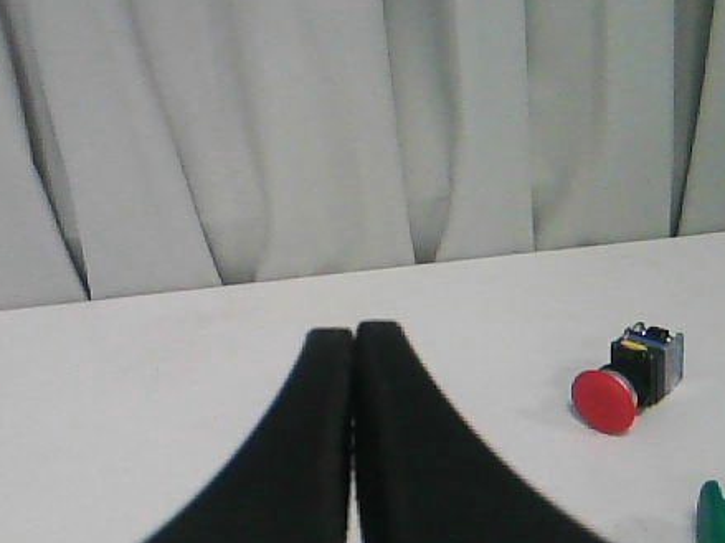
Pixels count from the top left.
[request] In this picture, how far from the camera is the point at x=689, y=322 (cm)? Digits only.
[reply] 60.8
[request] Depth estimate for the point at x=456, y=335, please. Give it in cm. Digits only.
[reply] 62.0
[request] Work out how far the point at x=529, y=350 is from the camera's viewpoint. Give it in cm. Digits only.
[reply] 59.5
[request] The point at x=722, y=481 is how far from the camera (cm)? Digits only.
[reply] 46.1
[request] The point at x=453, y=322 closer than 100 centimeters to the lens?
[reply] Yes
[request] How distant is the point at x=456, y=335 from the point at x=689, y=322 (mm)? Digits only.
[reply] 172
